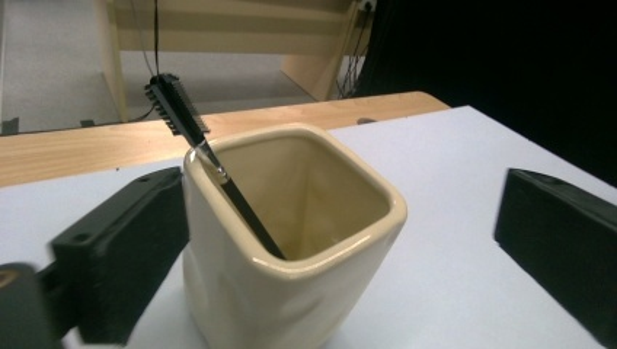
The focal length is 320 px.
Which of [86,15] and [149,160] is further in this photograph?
[86,15]

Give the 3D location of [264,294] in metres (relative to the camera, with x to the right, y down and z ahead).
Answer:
(-0.015, 0.041, 0.107)

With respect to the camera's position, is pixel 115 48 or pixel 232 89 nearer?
pixel 115 48

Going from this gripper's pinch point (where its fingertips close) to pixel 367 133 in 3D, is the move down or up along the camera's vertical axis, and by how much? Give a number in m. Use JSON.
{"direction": "up", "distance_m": 0.058}

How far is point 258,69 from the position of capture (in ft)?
7.675

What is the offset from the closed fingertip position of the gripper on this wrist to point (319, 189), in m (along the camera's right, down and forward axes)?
(-0.004, 0.007, 0.074)

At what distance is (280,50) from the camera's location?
1.660 meters

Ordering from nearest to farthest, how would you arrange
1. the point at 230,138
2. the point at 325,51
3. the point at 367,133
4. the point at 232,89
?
the point at 230,138 → the point at 367,133 → the point at 325,51 → the point at 232,89

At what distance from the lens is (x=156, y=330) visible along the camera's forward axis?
0.178 m

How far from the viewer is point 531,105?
81.6 centimetres

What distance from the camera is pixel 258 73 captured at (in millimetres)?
2277

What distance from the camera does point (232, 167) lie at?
0.158 metres

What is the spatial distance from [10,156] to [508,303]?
0.445 m

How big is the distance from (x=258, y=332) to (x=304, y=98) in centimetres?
209.1

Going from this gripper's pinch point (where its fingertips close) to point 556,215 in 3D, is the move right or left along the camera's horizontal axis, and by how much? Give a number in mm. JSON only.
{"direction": "right", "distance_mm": 48}

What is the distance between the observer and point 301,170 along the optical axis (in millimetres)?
186

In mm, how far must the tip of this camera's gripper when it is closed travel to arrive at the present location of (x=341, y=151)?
55

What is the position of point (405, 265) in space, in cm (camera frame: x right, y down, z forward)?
(7.9, 7.5, 25.9)

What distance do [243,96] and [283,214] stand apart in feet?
6.144

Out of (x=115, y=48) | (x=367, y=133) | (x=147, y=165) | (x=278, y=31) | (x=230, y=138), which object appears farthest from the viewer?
(x=278, y=31)

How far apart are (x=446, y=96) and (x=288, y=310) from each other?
1172 millimetres

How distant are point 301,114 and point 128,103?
1487 millimetres

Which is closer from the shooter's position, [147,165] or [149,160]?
[147,165]

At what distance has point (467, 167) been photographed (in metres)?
0.411

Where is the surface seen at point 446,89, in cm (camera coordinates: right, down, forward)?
(48.8, -30.3, 111.9)

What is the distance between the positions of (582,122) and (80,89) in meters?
2.057

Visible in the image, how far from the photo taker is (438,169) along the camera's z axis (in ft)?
1.281
